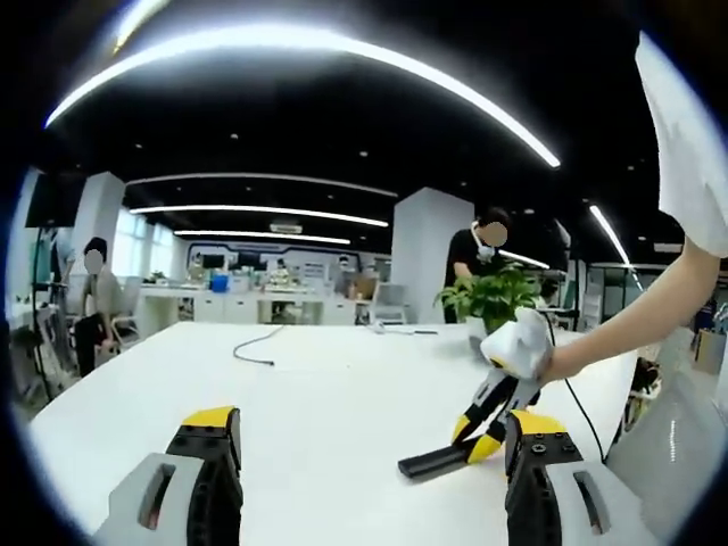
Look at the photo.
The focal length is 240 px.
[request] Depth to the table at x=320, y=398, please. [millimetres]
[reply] 430 mm
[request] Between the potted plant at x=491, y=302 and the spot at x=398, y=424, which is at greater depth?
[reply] the potted plant at x=491, y=302
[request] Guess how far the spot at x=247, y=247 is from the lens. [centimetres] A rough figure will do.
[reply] 458 cm
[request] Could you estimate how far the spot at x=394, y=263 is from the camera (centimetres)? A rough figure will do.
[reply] 397 cm
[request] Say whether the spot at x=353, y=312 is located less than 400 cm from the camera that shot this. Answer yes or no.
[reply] yes
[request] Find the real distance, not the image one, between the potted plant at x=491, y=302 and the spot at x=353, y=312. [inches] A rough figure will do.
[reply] 89 in
